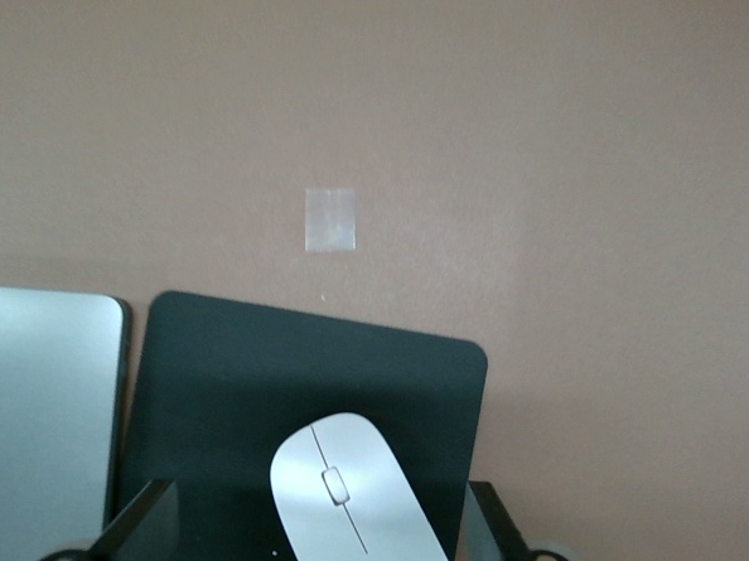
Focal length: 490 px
Right now, the white mouse at column 362, row 536 is 2 in from the gripper tips.
